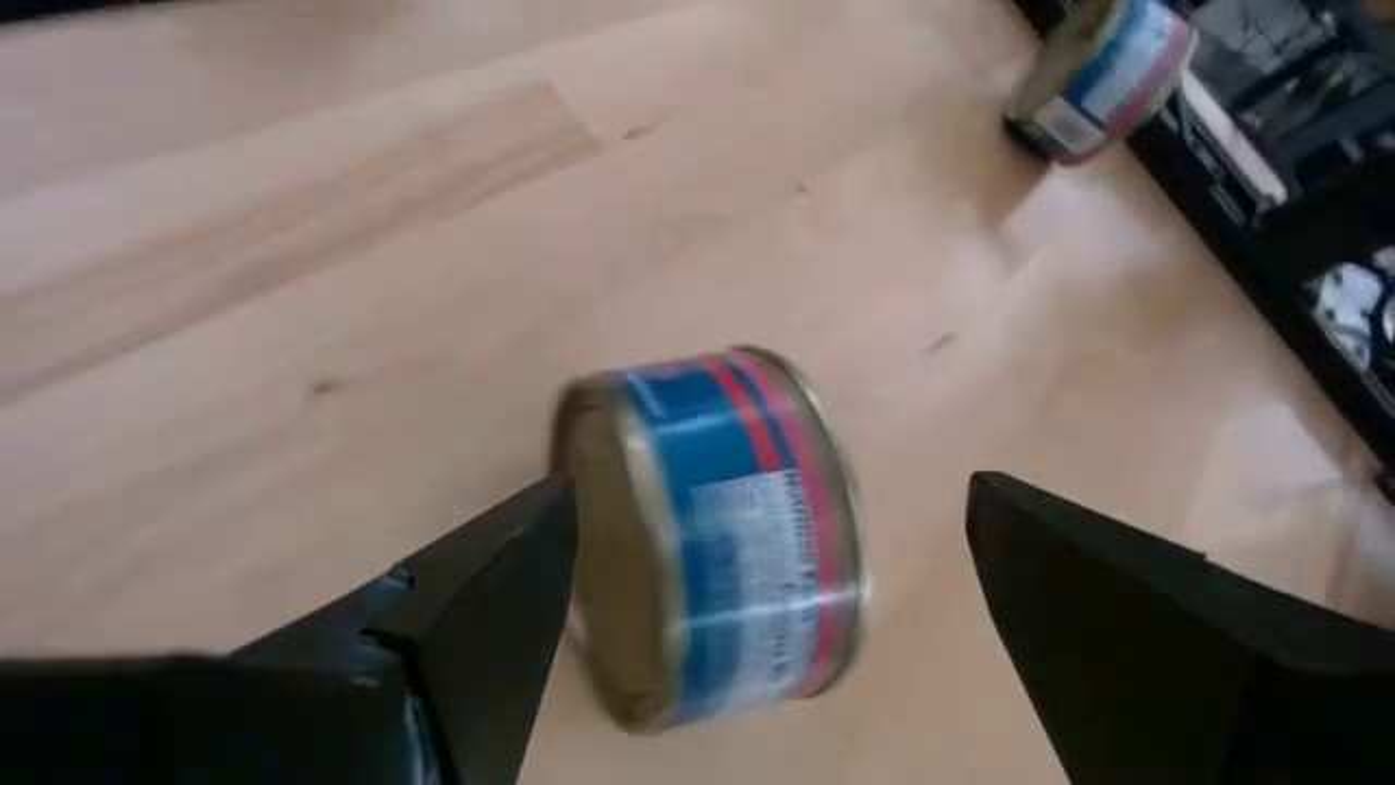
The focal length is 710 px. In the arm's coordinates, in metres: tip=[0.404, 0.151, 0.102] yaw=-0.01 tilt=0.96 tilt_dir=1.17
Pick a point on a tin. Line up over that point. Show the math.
Tin: pixel (709, 535)
Where the gripper would land: (691, 551)
Gap right in the picture: about 0.003 m
Gap up in the picture: about 0.004 m
Picture right, in the arm's axes = (cos(yaw), sin(yaw)) = (cos(-0.01), sin(-0.01)) = (1.000, -0.010)
Picture up, in the arm's axes = (-sin(yaw), cos(yaw)) = (0.010, 1.000)
Move = gap right * picture right + gap up * picture up = 0.003 * (1.000, -0.010) + 0.004 * (0.010, 1.000) = (0.003, 0.004) m
Target = tip + move = (0.404, 0.151) + (0.003, 0.004) = (0.407, 0.155) m
Distance to move = sqrt(0.003^2 + 0.004^2) = 0.005 m
Lined up before the move (within 0.02 m)? 0.005 < 0.02, so yes
